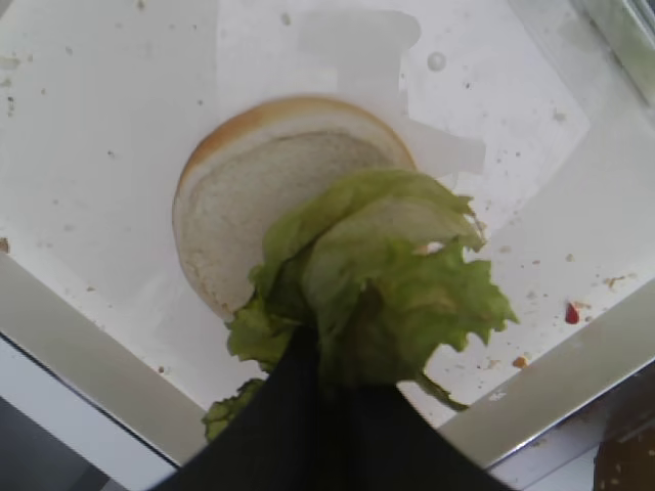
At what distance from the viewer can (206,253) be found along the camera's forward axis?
0.18m

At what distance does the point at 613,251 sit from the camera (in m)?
0.19

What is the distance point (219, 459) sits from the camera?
0.07m

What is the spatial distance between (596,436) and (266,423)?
166mm

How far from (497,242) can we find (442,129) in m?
0.05

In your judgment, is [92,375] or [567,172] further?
[92,375]

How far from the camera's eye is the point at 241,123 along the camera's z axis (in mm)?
168

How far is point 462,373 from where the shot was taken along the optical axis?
21.2 cm

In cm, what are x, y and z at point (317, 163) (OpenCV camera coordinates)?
(-0.4, -2.3, 16.9)

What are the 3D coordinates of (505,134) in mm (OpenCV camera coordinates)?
(61, -34, 176)

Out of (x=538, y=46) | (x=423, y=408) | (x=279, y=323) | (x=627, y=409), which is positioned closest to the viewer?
(x=279, y=323)

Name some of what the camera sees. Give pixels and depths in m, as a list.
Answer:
- frilly green lettuce (389, 277): 0.095 m
- tray (61, 339): 0.202 m

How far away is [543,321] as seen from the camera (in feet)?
0.66

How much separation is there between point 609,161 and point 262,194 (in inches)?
4.81

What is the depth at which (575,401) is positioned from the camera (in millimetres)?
193

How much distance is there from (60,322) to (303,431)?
166 mm

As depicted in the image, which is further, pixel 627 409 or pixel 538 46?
pixel 627 409

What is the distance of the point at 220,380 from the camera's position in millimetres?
220
